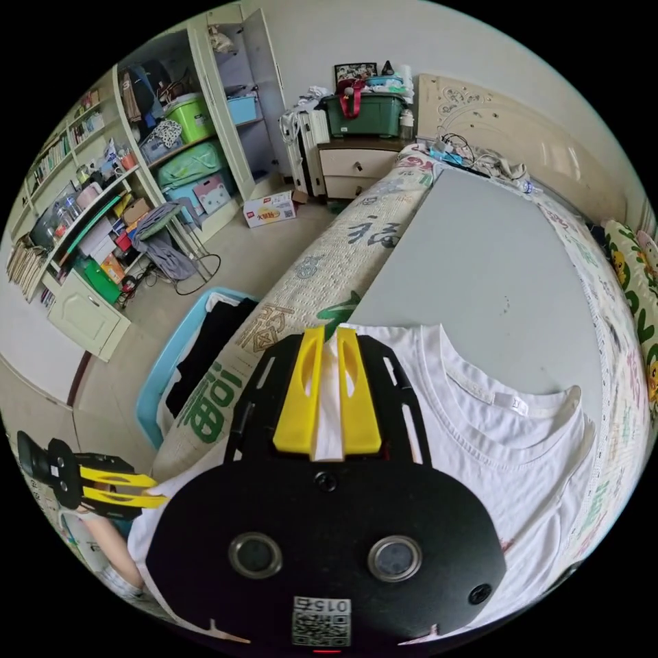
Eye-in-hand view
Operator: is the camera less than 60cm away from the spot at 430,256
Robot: Yes
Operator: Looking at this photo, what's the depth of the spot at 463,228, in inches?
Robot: 14.4
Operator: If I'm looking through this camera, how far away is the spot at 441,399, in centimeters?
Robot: 19.1
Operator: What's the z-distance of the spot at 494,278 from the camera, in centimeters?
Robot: 27.6
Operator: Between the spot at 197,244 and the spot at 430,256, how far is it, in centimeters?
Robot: 213.1
